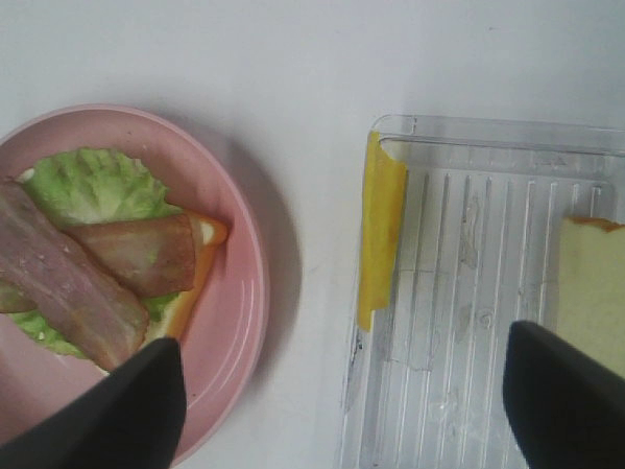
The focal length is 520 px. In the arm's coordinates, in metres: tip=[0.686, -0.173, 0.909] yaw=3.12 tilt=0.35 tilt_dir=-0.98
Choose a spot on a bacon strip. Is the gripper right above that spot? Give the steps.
Bacon strip: at (98, 315)
Going straight down, the gripper lands at: (386, 268)
Error right in the picture ~ -0.154 m
Error up in the picture ~ -0.029 m
Picture right, in the arm's axes = (cos(yaw), sin(yaw)) = (cos(3.12), sin(3.12)) = (-1.000, 0.022)
Picture up, in the arm's axes = (-sin(yaw), cos(yaw)) = (-0.022, -1.000)
Move = error right * picture right + error up * picture up = -0.154 * (-1.000, 0.022) + (-0.029) * (-0.022, -1.000) = (0.155, 0.026) m
Goal = tip + move = (0.686, -0.173) + (0.155, 0.026) = (0.841, -0.147) m
Length of the move = sqrt(0.155**2 + 0.026**2) = 0.157 m
Lined up (within 0.02 m)? 0.157 >= 0.02, so no
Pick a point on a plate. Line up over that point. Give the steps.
Plate: at (221, 342)
Going straight down, the gripper lands at: (386, 268)
Error right in the picture ~ -0.095 m
Error up in the picture ~ -0.048 m
Picture right, in the arm's axes = (cos(yaw), sin(yaw)) = (cos(3.12), sin(3.12)) = (-1.000, 0.022)
Picture up, in the arm's axes = (-sin(yaw), cos(yaw)) = (-0.022, -1.000)
Move = error right * picture right + error up * picture up = -0.095 * (-1.000, 0.022) + (-0.048) * (-0.022, -1.000) = (0.096, 0.046) m
Goal = tip + move = (0.686, -0.173) + (0.096, 0.046) = (0.782, -0.127) m
Length of the move = sqrt(0.096**2 + 0.046**2) = 0.106 m
Lined up to begin with (within 0.02 m)? 0.106 >= 0.02, so no
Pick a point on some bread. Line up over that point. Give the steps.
Bread: at (613, 265)
Going straight down, the gripper lands at: (386, 268)
Error right in the picture ~ 0.098 m
Error up in the picture ~ 0.010 m
Picture right, in the arm's axes = (cos(yaw), sin(yaw)) = (cos(3.12), sin(3.12)) = (-1.000, 0.022)
Picture up, in the arm's axes = (-sin(yaw), cos(yaw)) = (-0.022, -1.000)
Move = error right * picture right + error up * picture up = 0.098 * (-1.000, 0.022) + 0.010 * (-0.022, -1.000) = (-0.098, -0.008) m
Goal = tip + move = (0.686, -0.173) + (-0.098, -0.008) = (0.588, -0.181) m
Length of the move = sqrt((-0.098)**2 + (-0.008)**2) = 0.098 m
Lined up to begin with (within 0.02 m)? 0.098 >= 0.02, so no
